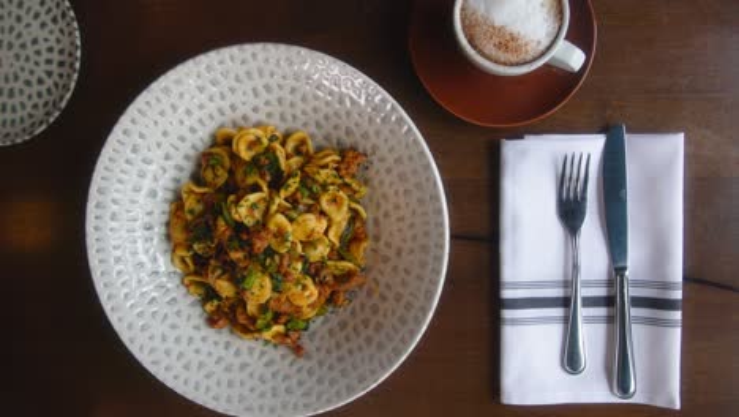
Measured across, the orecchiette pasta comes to 0.17 metres.
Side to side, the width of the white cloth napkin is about 0.16 metres.
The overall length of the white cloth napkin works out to 0.23 metres.
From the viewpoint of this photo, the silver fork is 0.82 metres away.
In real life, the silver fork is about 0.19 metres long.
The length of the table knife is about 0.24 metres.
